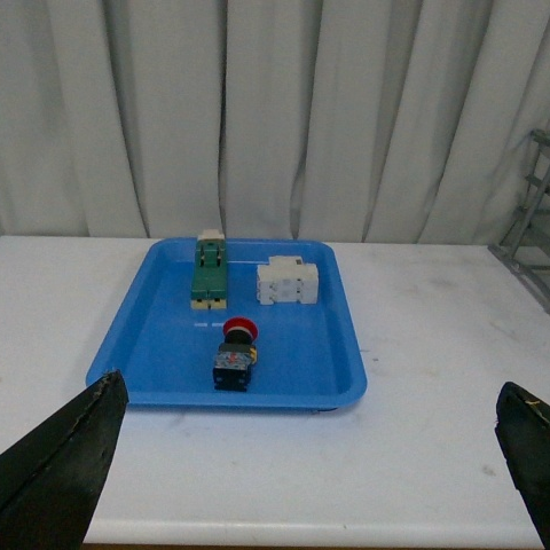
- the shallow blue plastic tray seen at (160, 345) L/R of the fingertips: left
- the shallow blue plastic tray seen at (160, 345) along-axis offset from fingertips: 33.7 cm
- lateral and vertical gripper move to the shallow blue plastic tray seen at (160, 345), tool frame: 12.3 cm to the left and 25.3 cm down
